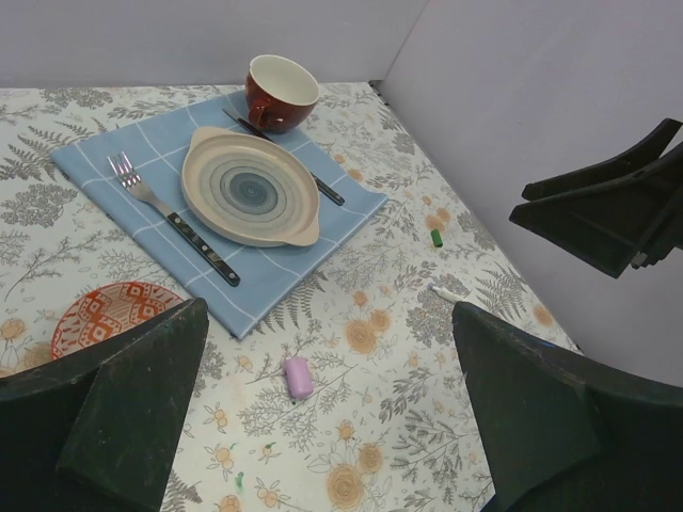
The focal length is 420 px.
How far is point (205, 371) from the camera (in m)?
0.422
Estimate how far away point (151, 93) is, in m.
0.603
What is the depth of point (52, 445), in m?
0.069
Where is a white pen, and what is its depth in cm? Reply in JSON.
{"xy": [442, 292], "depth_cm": 62.9}
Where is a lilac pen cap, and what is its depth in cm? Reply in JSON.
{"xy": [300, 381], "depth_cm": 44.3}
